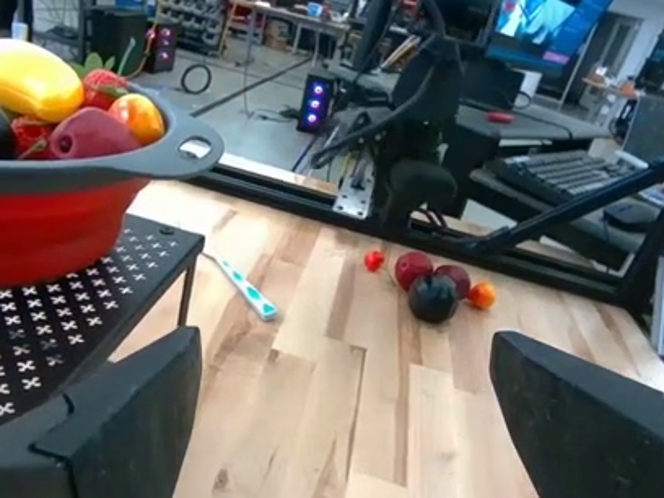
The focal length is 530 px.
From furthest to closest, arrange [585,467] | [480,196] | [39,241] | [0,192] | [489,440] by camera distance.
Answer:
[480,196]
[489,440]
[39,241]
[0,192]
[585,467]

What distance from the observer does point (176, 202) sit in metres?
0.532

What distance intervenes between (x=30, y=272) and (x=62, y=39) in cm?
357.9

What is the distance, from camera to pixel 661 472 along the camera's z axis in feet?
0.214

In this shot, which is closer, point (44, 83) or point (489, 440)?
point (44, 83)

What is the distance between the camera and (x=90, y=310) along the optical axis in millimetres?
239

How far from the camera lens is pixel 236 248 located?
0.492 m

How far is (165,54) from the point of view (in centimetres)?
339.8

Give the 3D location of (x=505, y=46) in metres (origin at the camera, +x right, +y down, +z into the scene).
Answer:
(0.322, -0.379, 1.008)

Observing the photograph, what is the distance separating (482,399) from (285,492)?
180 mm

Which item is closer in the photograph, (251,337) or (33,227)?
(33,227)

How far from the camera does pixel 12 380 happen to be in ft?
0.641

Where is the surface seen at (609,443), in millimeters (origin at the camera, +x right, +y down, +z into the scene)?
(38, 27, 74)

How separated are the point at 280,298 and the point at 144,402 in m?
0.372

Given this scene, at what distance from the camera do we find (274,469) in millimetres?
310

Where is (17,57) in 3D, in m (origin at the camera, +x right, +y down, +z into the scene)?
(-0.154, -0.094, 0.248)

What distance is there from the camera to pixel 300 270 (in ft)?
1.599

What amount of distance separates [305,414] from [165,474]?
0.276 m

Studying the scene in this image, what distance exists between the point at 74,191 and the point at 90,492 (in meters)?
0.162

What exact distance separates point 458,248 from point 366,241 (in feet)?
0.392

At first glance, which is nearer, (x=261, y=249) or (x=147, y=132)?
(x=147, y=132)

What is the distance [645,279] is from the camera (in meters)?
0.622

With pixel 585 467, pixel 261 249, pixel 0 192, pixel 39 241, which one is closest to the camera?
pixel 585 467
